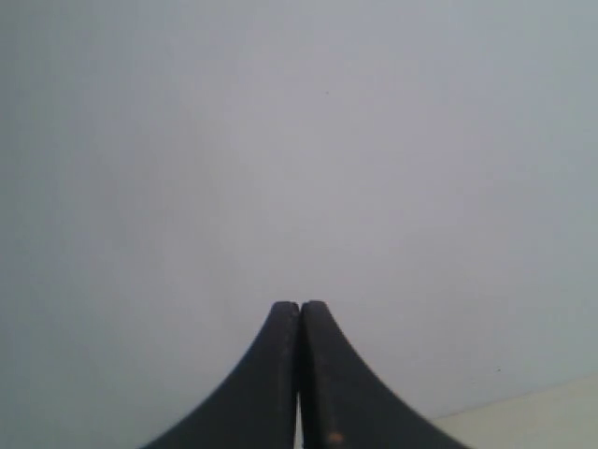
Operator: depth from camera for the spot at (270, 327)
Use mm. No need to be exact.
Robot: 98 mm.
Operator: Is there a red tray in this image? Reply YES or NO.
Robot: NO.
Operator: Find a plain wall. Give the pixel, then the depth in mm.
Robot: (280, 139), 576 mm
